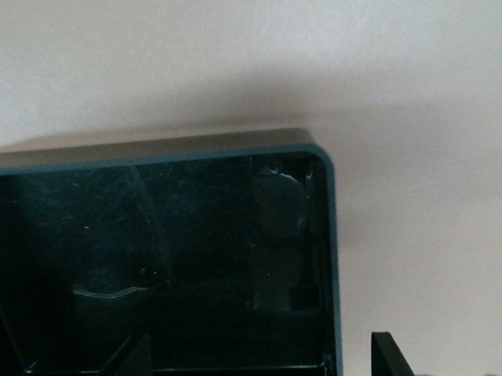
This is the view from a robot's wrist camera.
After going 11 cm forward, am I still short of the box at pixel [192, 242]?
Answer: Yes
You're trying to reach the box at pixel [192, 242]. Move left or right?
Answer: Left
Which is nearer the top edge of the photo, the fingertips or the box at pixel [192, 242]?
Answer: The box at pixel [192, 242]
